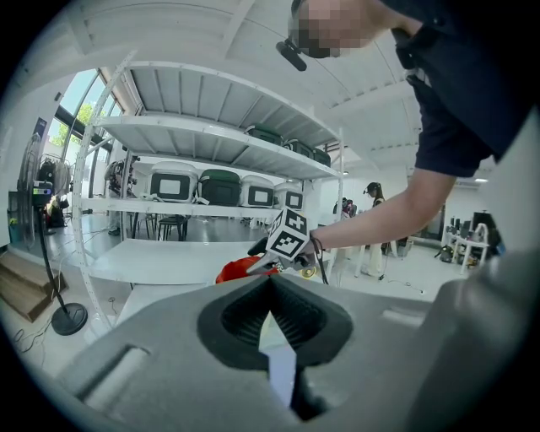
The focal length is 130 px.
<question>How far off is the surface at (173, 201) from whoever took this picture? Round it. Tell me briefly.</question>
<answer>About 0.6 m from the camera.</answer>
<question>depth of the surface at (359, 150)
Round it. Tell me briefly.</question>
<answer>Maybe 2.6 m.</answer>
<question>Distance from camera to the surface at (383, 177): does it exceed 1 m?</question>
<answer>yes</answer>
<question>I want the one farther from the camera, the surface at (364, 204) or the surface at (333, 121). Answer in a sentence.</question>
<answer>The surface at (364, 204) is further.</answer>
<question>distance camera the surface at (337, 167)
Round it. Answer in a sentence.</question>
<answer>That's 4.0 m.</answer>
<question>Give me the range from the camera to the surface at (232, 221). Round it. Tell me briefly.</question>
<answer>Estimated at 4.7 m.</answer>
